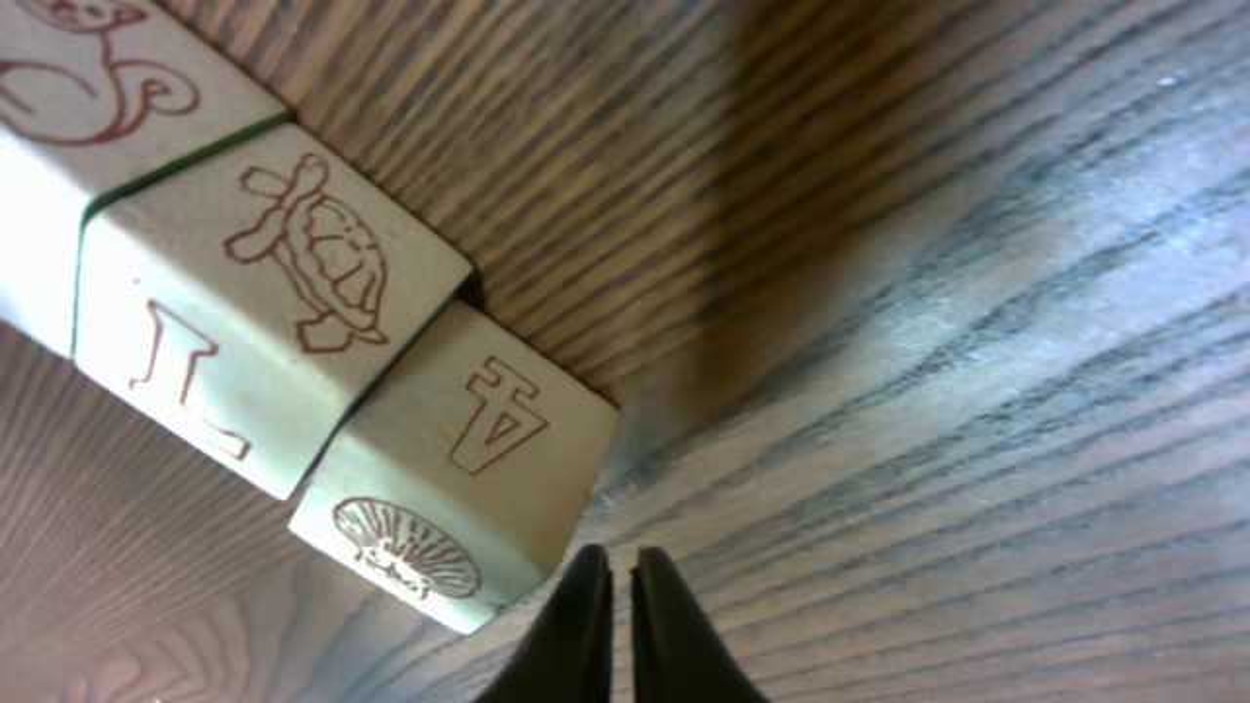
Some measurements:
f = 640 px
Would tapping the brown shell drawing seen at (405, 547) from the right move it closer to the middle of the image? no
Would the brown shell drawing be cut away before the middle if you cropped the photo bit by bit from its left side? yes
